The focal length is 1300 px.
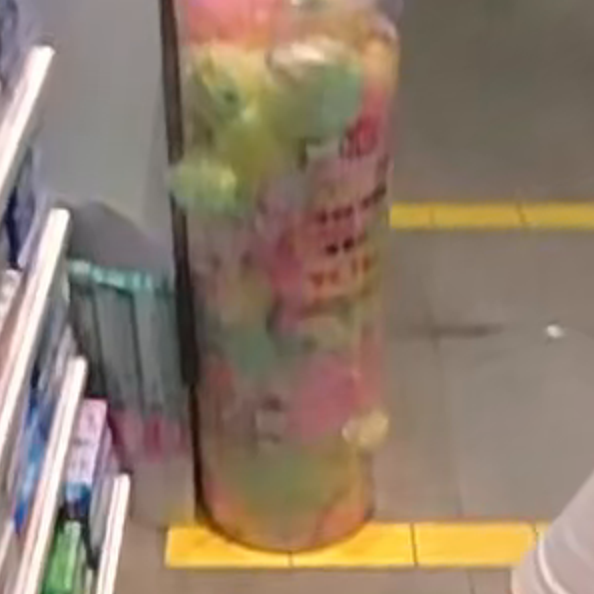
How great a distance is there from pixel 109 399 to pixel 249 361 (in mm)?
228

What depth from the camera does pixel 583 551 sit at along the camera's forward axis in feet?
1.25

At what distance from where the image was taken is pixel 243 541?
2053 millimetres

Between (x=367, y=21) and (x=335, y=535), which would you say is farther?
(x=335, y=535)

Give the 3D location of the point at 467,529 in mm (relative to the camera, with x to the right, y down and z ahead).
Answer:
(282, 385, 2153)

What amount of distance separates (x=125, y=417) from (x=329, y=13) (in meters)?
0.67

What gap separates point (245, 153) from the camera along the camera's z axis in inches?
68.45

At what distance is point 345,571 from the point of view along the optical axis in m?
2.06

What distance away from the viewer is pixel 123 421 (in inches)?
77.35

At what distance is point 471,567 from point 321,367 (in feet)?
1.46

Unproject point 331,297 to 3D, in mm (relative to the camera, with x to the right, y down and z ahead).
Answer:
(48, 1, 1851)

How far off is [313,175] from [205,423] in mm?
399

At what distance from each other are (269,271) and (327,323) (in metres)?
0.14

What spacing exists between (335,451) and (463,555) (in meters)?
0.29

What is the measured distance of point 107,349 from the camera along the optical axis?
6.331 ft

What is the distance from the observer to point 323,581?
6.583 feet

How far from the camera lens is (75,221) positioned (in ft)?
5.81

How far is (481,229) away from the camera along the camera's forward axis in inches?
116.83

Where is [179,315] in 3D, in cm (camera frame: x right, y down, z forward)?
(-17.6, 2.7, 194.0)
